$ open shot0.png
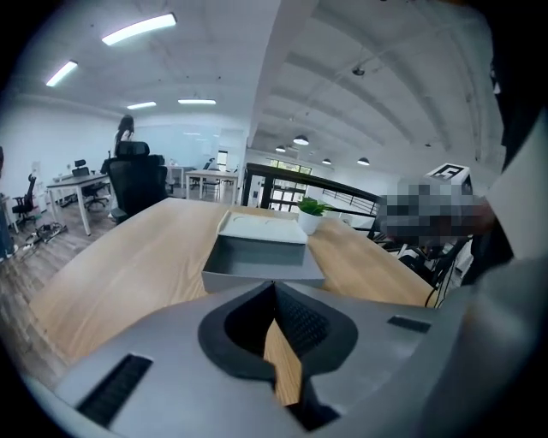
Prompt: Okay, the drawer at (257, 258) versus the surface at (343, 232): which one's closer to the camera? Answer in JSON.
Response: {"estimate": "drawer at (257, 258)"}

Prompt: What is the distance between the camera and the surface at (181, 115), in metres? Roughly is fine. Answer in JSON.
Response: {"estimate_m": 3.61}

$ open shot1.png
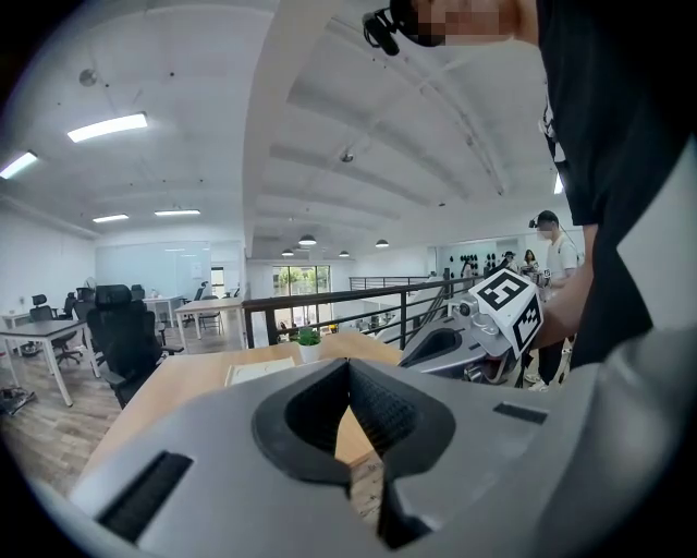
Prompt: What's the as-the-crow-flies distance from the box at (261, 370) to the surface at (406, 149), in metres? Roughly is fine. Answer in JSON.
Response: {"estimate_m": 4.08}

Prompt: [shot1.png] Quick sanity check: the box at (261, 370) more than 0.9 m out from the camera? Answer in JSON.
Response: {"estimate": false}

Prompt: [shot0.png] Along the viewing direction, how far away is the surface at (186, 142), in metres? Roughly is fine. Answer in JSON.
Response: {"estimate_m": 4.07}

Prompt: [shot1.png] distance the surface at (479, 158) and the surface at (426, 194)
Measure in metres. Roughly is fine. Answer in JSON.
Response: {"estimate_m": 2.46}

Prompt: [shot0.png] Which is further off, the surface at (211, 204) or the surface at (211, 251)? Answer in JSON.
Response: {"estimate": "surface at (211, 204)"}

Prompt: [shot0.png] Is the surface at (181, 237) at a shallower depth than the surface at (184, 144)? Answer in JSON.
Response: {"estimate": true}

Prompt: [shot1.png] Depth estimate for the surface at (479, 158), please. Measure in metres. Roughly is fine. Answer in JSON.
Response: {"estimate_m": 2.45}

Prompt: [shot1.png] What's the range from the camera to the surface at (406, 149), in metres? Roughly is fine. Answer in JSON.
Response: {"estimate_m": 2.79}

